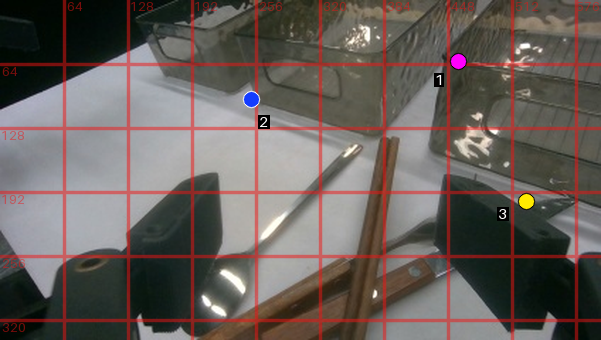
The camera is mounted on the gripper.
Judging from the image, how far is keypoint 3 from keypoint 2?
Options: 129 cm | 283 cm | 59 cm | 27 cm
27 cm
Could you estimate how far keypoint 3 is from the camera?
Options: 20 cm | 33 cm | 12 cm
20 cm
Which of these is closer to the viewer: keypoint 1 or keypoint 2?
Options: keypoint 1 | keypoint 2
keypoint 1
